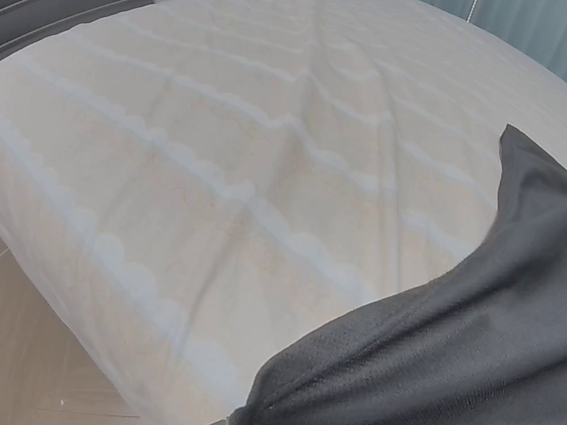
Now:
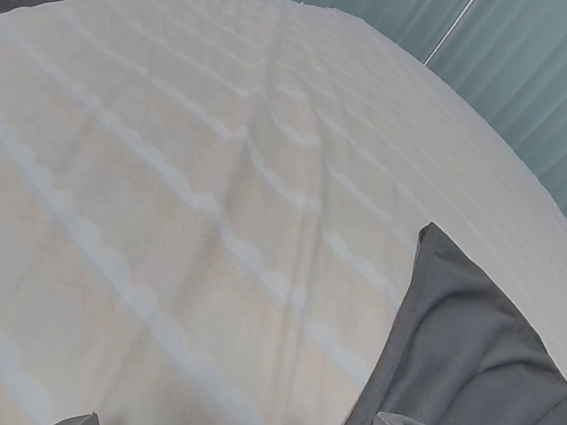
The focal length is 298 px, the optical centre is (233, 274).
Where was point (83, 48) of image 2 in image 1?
[146, 41]
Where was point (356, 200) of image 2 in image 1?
[425, 119]
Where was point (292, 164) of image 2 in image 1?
[357, 94]
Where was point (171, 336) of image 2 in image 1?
[272, 220]
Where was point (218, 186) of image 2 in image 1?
[293, 111]
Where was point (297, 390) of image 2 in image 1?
[406, 267]
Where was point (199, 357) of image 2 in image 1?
[301, 236]
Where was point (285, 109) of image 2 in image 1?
[339, 58]
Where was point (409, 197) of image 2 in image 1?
[477, 118]
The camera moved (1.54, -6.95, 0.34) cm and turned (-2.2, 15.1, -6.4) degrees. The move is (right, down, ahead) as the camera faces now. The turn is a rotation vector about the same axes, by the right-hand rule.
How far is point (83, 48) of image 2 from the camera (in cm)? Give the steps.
In image 1: (146, 41)
Lens distortion: too large to triangulate
Estimated depth ≈ 25.8 cm
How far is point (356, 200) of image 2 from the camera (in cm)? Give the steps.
In image 1: (425, 119)
Lens distortion: too large to triangulate
Estimated depth ≈ 26.6 cm
